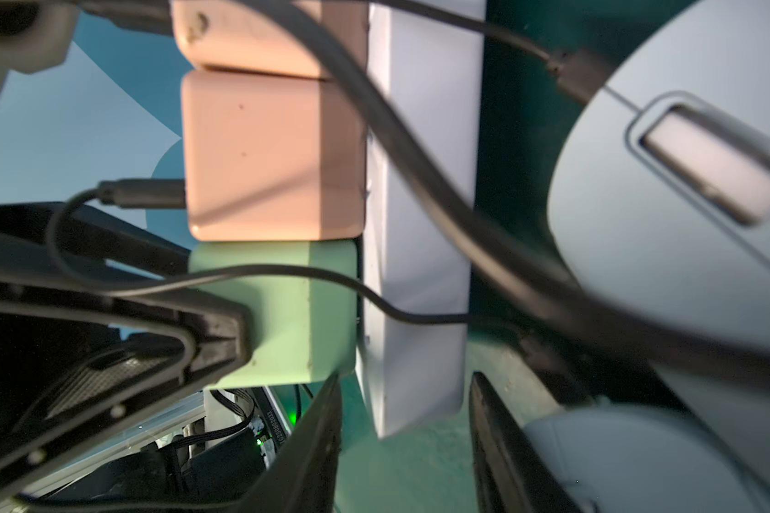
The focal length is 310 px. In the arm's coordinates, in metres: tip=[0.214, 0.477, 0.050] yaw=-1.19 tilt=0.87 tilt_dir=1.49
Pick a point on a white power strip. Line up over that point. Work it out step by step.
White power strip: at (447, 119)
Spot straight below the gripper: (399, 402)
Gap right in the picture ~ 0.017 m
Gap up in the picture ~ 0.076 m
Picture right, in the arm's axes = (cos(yaw), sin(yaw)) = (cos(-1.19), sin(-1.19)) = (0.372, -0.928)
Picture up, in the arm's axes = (-sin(yaw), cos(yaw)) = (0.928, 0.372)
Move = gap right * picture right + gap up * picture up = 0.017 * (0.372, -0.928) + 0.076 * (0.928, 0.372) = (0.077, 0.012) m
Target = tip + move = (0.214, 0.477) + (0.077, 0.012) = (0.291, 0.489) m
Distance to move = sqrt(0.077**2 + 0.012**2) = 0.078 m
Lined up to begin with (within 0.02 m)? 0.078 >= 0.02, so no
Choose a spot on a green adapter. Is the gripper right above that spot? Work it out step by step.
Green adapter: at (302, 325)
Spot straight below the gripper: (399, 402)
Gap right in the picture ~ -0.012 m
Gap up in the picture ~ 0.026 m
Picture right, in the arm's axes = (cos(yaw), sin(yaw)) = (cos(-1.19), sin(-1.19)) = (0.372, -0.928)
Picture up, in the arm's axes = (-sin(yaw), cos(yaw)) = (0.928, 0.372)
Move = gap right * picture right + gap up * picture up = -0.012 * (0.372, -0.928) + 0.026 * (0.928, 0.372) = (0.020, 0.021) m
Target = tip + move = (0.214, 0.477) + (0.020, 0.021) = (0.234, 0.498) m
Distance to move = sqrt(0.020**2 + 0.021**2) = 0.029 m
Lined up (within 0.02 m)? 0.029 >= 0.02, so no
